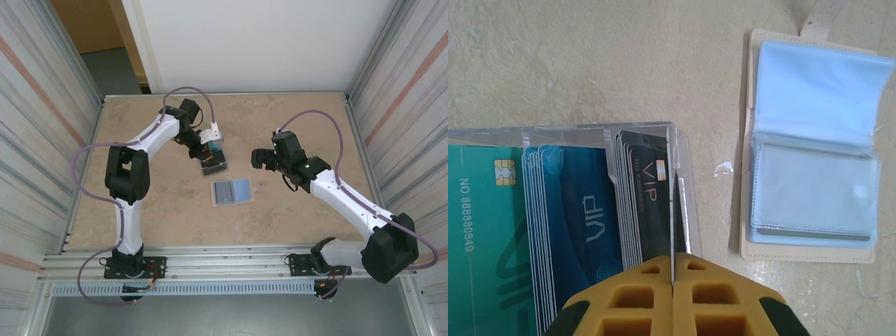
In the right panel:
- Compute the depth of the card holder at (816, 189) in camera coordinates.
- Approximately 7.4 inches.
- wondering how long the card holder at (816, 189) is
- Around 6.5 inches, longest side.
